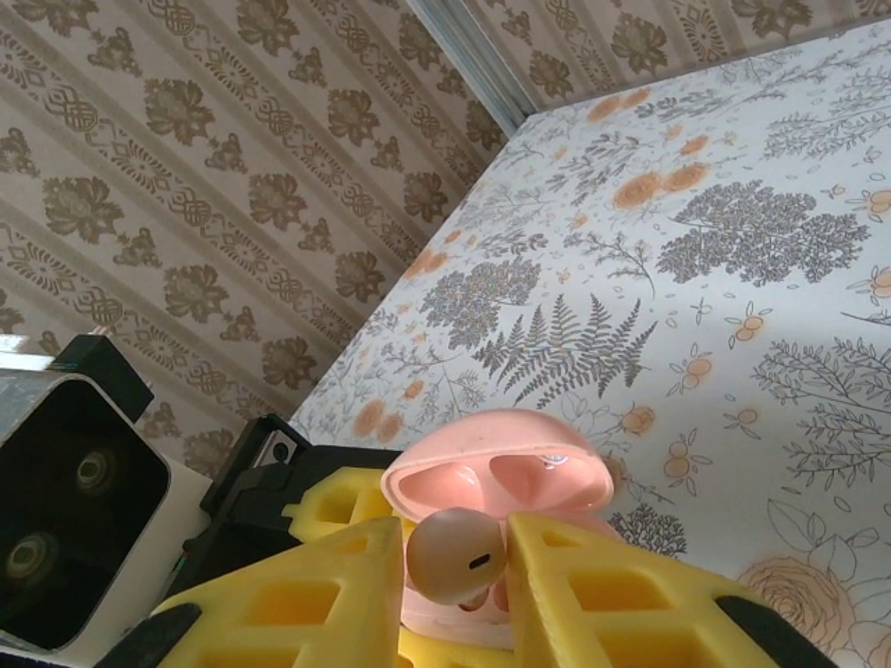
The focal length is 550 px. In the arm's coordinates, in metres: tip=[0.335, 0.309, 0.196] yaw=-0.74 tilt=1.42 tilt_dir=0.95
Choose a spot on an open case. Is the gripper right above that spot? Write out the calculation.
Open case: pixel (501, 475)
Spot straight below the gripper: (456, 540)
Offset right in the picture ≈ 0.007 m
Offset up in the picture ≈ 0.015 m
Picture right, in the arm's axes = (cos(yaw), sin(yaw)) = (cos(-0.74), sin(-0.74)) = (0.738, -0.674)
Picture up, in the arm's axes = (-sin(yaw), cos(yaw)) = (0.674, 0.738)
Move = offset right × picture right + offset up × picture up = 0.007 × (0.738, -0.674) + 0.015 × (0.674, 0.738) = (0.015, 0.006) m
Target = tip + move = (0.335, 0.309) + (0.015, 0.006) = (0.350, 0.315) m
Distance to move = √(0.015² + 0.006²) = 0.016 m
Lined up (within 0.02 m)? 0.016 < 0.02, so yes
